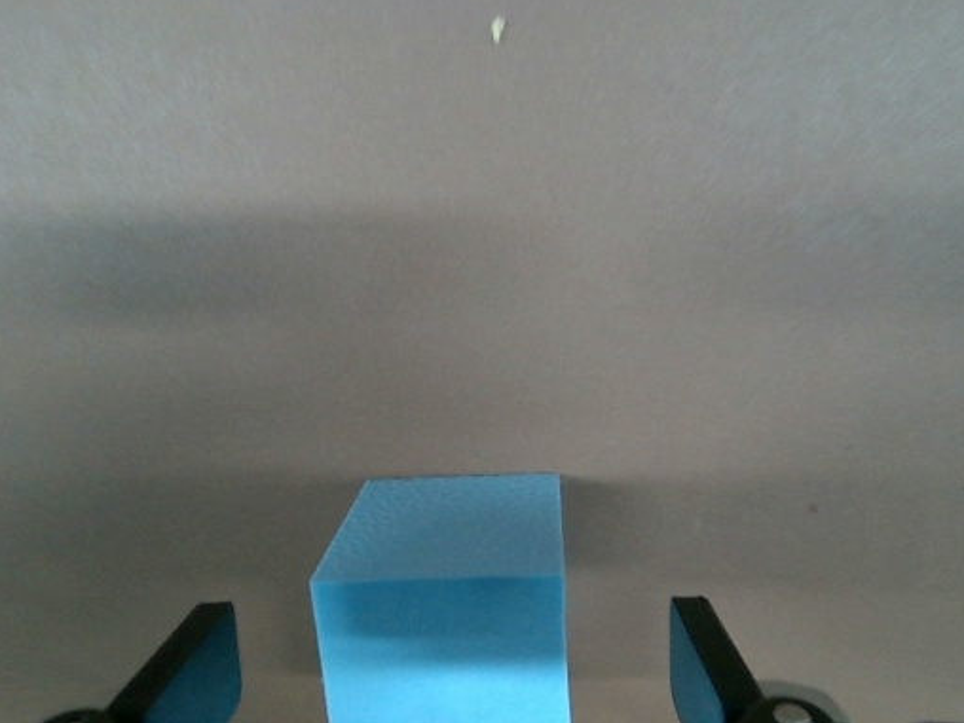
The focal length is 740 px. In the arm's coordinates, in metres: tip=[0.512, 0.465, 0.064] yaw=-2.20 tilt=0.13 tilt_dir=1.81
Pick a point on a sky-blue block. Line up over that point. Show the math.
Sky-blue block: at (446, 640)
Spot straight below the gripper: (455, 613)
Offset right in the image: about -0.002 m
Offset up in the image: about -0.006 m
Image right, in the arm's axes = (cos(yaw), sin(yaw)) = (cos(-2.20), sin(-2.20)) = (-0.589, -0.808)
Image up, in the arm's axes = (-sin(yaw), cos(yaw)) = (0.808, -0.589)
Move = offset right * image right + offset up * image up = -0.002 * (-0.589, -0.808) + (-0.006) * (0.808, -0.589) = (-0.004, 0.005) m
Goal = tip + move = (0.512, 0.465) + (-0.004, 0.005) = (0.508, 0.470) m
Distance to move = sqrt((-0.004)^2 + 0.005^2) = 0.006 m
Lined up before moving (within 0.02 m)? 0.006 < 0.02, so yes
